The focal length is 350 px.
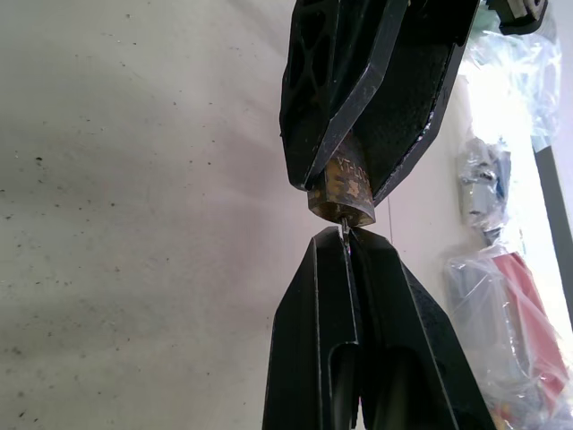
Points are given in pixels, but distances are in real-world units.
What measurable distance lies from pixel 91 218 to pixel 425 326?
98 mm

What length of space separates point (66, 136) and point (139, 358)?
0.238ft

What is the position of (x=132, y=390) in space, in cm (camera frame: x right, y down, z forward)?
(-4.6, 5.3, 10.6)

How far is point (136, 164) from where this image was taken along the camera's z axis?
0.12 m

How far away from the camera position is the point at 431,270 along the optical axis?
307 millimetres

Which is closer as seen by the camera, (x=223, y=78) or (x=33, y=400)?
(x=33, y=400)

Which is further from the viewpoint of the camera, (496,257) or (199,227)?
(496,257)

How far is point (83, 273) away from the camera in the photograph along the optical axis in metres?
0.10

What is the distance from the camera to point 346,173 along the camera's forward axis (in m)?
0.09

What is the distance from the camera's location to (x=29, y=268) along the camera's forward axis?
0.09 meters

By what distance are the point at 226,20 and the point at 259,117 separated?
53 mm

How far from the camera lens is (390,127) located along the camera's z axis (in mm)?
101

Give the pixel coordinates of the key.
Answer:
(343, 229)

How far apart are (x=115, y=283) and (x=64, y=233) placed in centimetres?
2.1

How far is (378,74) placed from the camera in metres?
0.08

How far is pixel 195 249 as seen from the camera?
136mm

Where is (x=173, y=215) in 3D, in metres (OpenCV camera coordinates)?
(-0.041, 0.000, 0.132)

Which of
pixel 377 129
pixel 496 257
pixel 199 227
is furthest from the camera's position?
pixel 496 257
